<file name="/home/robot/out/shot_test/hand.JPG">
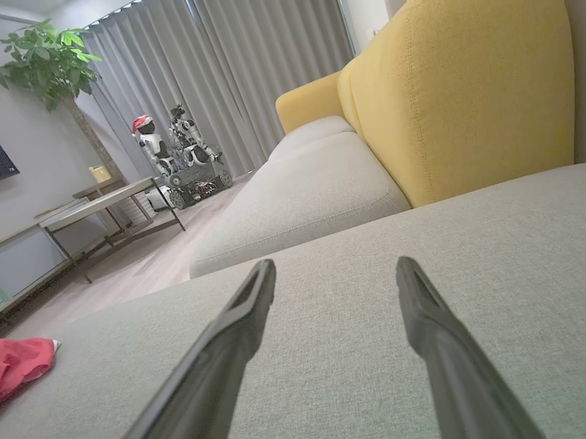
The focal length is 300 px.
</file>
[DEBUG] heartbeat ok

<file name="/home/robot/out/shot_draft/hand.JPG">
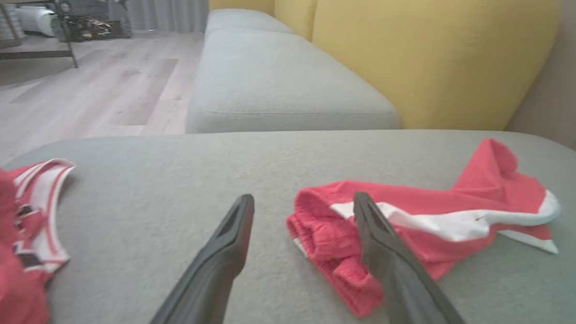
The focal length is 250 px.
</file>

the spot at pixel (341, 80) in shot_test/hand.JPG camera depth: 2.0 m.
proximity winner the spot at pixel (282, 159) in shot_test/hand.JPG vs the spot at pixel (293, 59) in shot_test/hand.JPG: The spot at pixel (282, 159) in shot_test/hand.JPG.
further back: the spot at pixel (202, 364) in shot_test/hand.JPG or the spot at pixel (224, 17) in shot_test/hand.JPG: The spot at pixel (224, 17) in shot_test/hand.JPG.
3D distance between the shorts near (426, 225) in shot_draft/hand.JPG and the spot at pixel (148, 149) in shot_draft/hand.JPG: 0.4 m.
